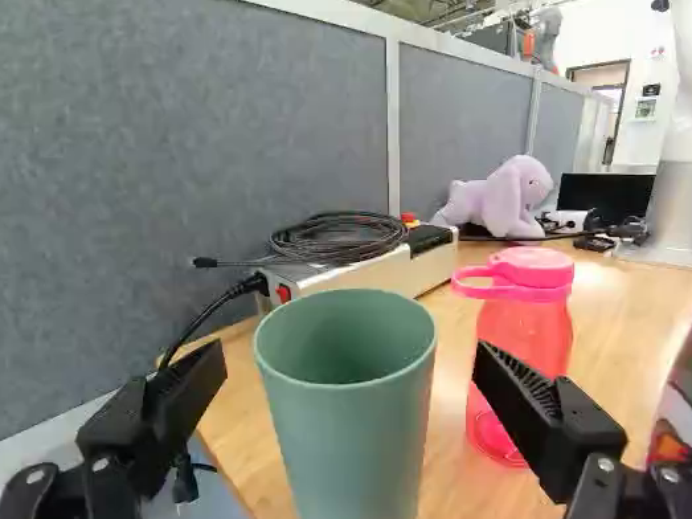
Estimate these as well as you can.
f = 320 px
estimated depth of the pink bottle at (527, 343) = 21 cm.
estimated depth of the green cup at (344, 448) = 12 cm.
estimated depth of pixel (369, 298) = 19 cm.
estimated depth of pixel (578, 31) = 480 cm.
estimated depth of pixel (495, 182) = 72 cm.
